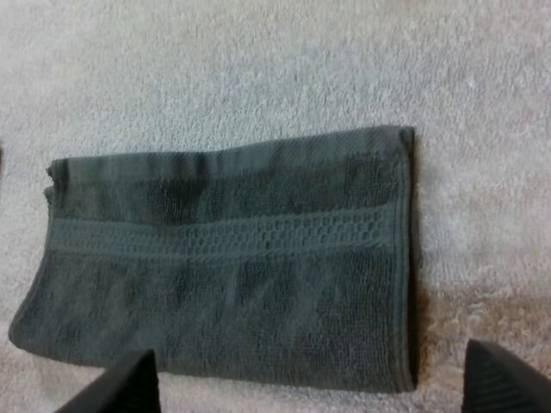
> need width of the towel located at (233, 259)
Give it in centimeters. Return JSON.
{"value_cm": 14.9}
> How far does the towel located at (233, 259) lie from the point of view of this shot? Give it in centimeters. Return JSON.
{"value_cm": 33.7}
